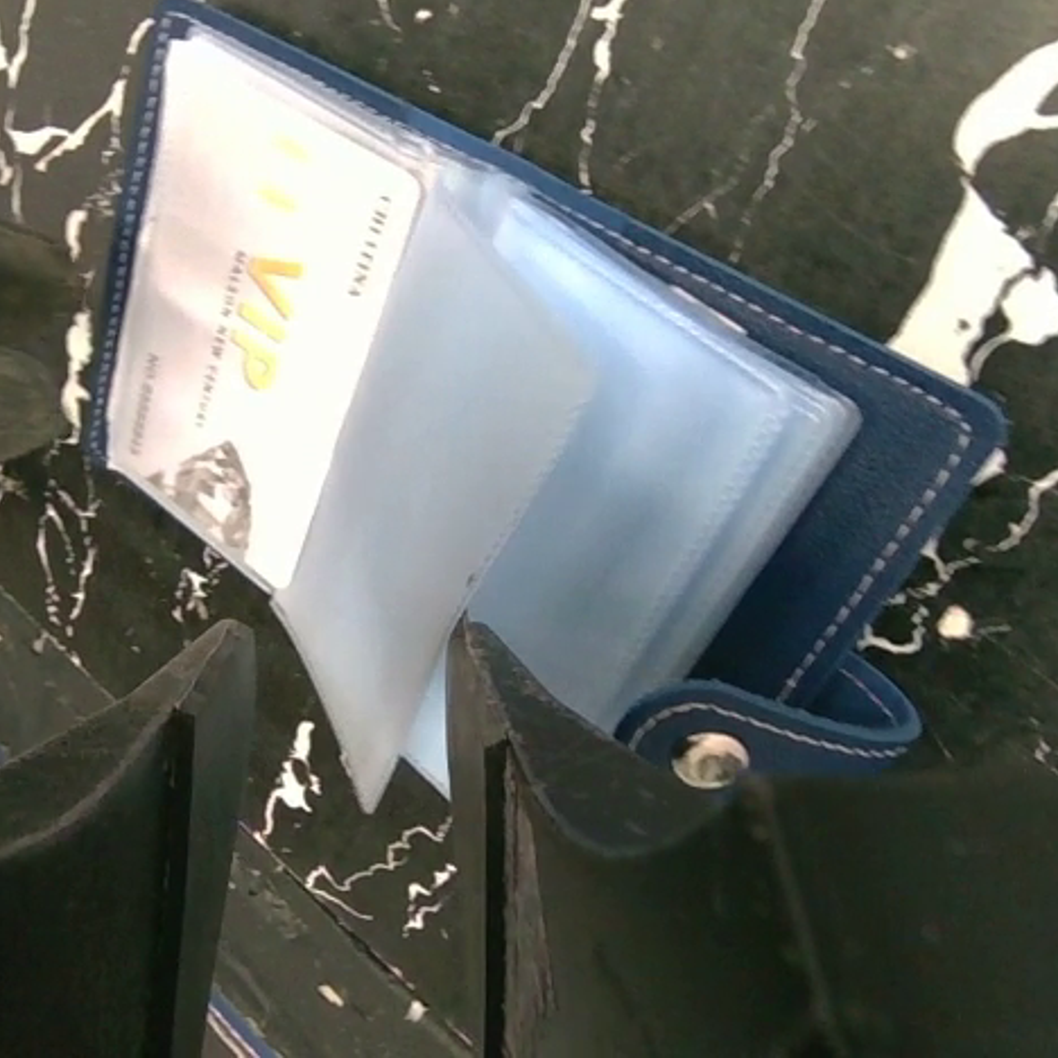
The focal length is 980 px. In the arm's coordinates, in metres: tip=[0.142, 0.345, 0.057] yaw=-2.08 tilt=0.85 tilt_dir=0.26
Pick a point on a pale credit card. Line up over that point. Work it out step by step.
Pale credit card: pixel (283, 209)
Going straight down, the gripper lands at: (415, 604)
Gap right in the image ~ -0.034 m
Gap up in the image ~ 0.063 m
Image right, in the arm's axes = (cos(yaw), sin(yaw)) = (cos(-2.08), sin(-2.08)) = (-0.487, -0.873)
Image up, in the arm's axes = (-sin(yaw), cos(yaw)) = (0.873, -0.487)
Move = gap right * image right + gap up * image up = -0.034 * (-0.487, -0.873) + 0.063 * (0.873, -0.487) = (0.072, -0.001) m
Goal = tip + move = (0.142, 0.345) + (0.072, -0.001) = (0.214, 0.344) m
Length of the move = sqrt(0.072**2 + (-0.001)**2) = 0.072 m
Already lined up (within 0.02 m)? 0.072 >= 0.02, so no
